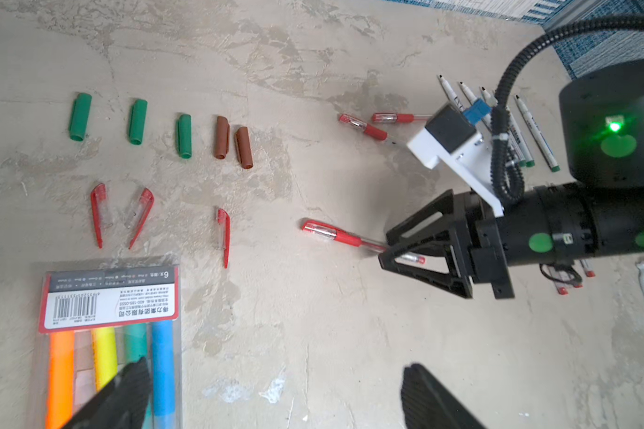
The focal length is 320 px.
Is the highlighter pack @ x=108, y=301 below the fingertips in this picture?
no
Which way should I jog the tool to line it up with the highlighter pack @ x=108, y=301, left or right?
left
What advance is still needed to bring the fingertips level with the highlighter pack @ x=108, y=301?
about 4 in
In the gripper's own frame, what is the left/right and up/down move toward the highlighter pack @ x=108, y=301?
left: 5 in and down: 3 in
